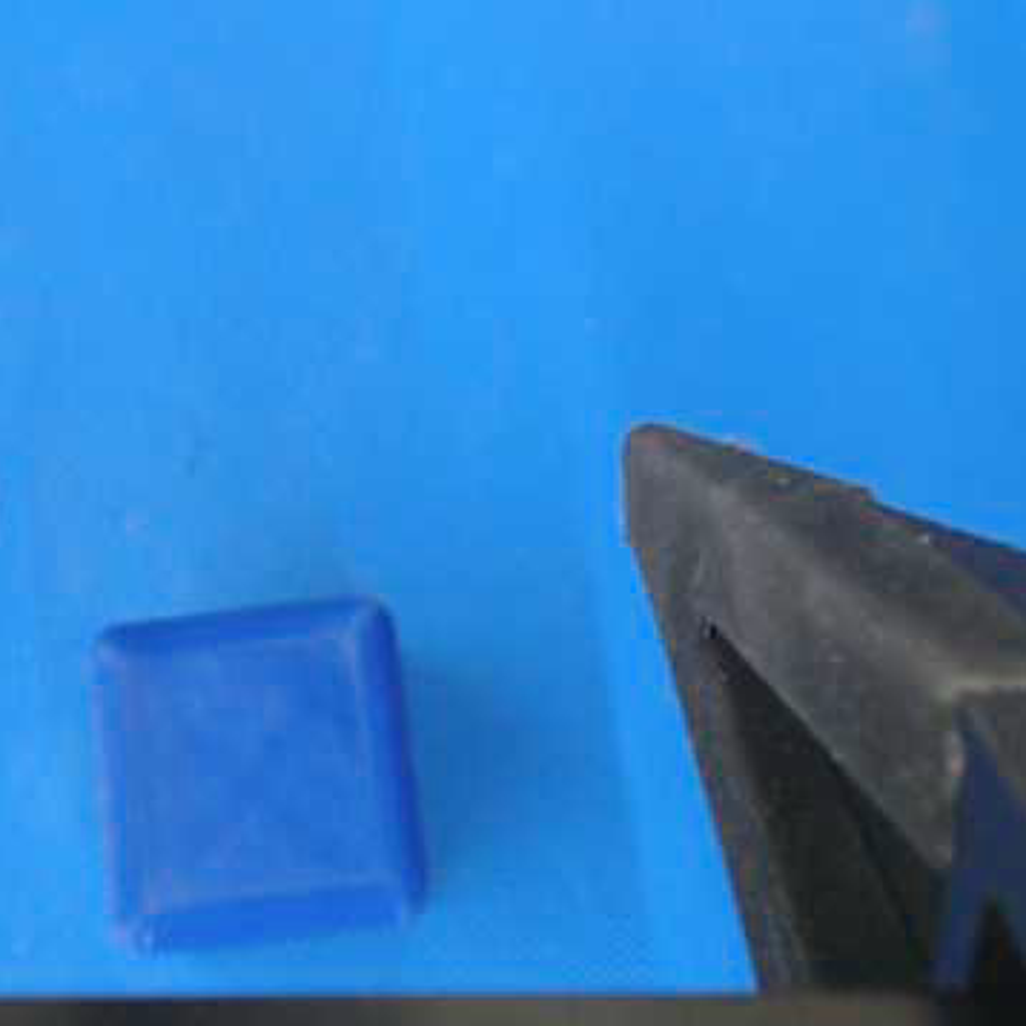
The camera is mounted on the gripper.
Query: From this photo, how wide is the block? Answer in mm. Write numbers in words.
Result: Thirty-seven millimetres.
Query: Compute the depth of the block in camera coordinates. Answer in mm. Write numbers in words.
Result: Two hundred twenty-two millimetres.
